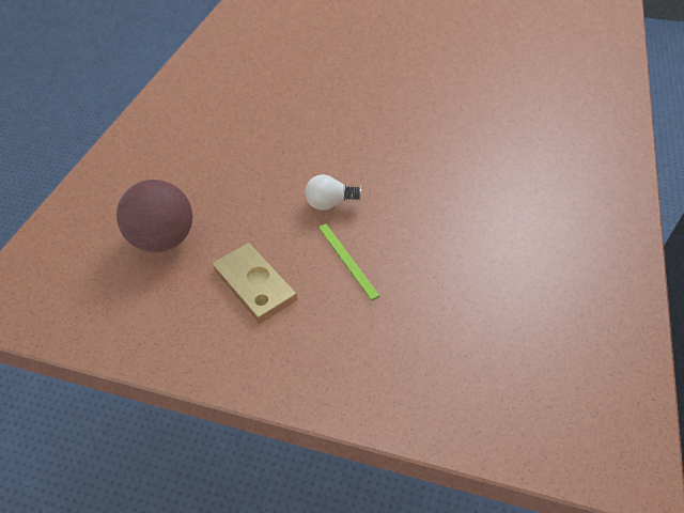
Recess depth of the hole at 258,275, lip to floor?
approximately 0.005 meters
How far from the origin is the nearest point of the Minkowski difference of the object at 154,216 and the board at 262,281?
approximately 0.035 meters
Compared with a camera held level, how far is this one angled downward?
approximately 49 deg
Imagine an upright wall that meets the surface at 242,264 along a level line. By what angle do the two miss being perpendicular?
approximately 0 deg
